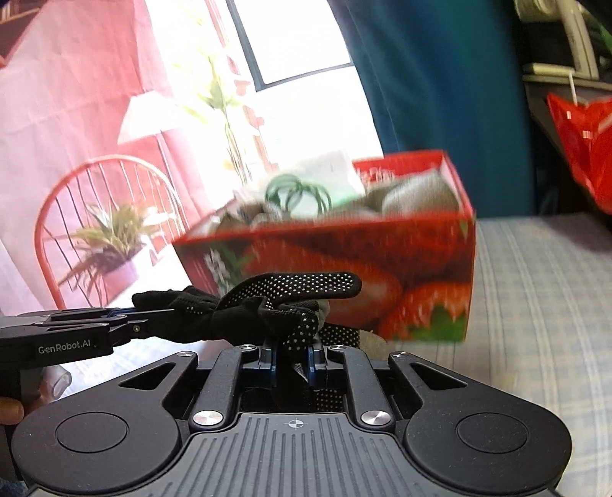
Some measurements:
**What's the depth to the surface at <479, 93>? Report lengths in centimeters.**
Roughly 30.6 cm from the viewpoint.

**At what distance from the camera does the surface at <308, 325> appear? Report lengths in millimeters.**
The depth is 126 mm.

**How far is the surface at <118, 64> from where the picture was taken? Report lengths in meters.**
Close to 0.493 m.

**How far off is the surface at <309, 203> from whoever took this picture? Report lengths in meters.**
Roughly 0.340 m.

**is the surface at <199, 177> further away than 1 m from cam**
No

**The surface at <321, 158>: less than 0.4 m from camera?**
Yes

